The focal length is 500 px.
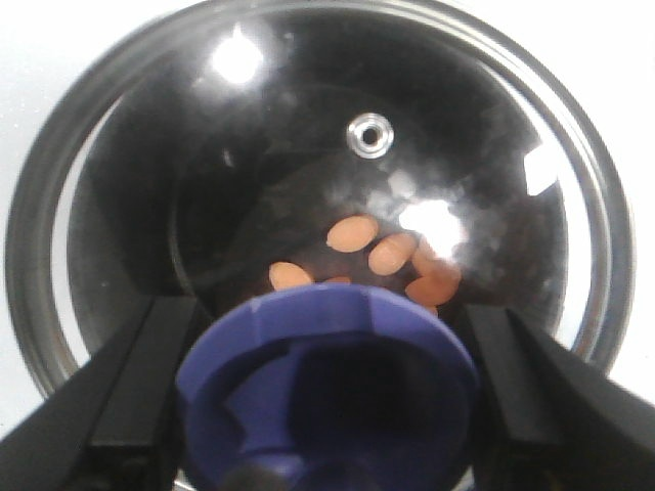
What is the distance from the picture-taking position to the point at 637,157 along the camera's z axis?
0.252 metres

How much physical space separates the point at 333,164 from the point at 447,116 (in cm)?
6.5

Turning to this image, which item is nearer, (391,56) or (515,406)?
(515,406)

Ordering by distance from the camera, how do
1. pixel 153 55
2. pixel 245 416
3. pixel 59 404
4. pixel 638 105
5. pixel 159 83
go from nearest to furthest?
pixel 59 404 < pixel 245 416 < pixel 153 55 < pixel 159 83 < pixel 638 105

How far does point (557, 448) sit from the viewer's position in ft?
0.253

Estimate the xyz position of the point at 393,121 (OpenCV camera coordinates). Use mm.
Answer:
(30, -48, 235)

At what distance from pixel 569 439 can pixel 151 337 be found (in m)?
0.077

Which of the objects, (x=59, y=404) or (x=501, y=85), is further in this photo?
(x=501, y=85)

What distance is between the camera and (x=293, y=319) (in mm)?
97

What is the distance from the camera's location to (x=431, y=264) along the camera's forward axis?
0.239 metres

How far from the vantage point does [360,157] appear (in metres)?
0.234

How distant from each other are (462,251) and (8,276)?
191 millimetres

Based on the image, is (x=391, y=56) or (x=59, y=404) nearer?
(x=59, y=404)

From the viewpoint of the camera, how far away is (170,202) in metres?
0.263

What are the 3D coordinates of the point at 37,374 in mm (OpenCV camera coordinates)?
(-93, 49, 162)

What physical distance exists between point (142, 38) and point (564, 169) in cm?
18.2

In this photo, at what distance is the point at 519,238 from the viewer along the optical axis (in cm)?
25.5

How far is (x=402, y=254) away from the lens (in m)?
0.244

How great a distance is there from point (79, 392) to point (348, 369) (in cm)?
4.8

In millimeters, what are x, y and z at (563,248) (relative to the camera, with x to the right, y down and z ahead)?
(110, 12, 236)

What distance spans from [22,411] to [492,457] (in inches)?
10.58

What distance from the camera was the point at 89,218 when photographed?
0.218m

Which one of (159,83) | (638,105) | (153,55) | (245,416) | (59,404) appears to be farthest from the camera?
(638,105)
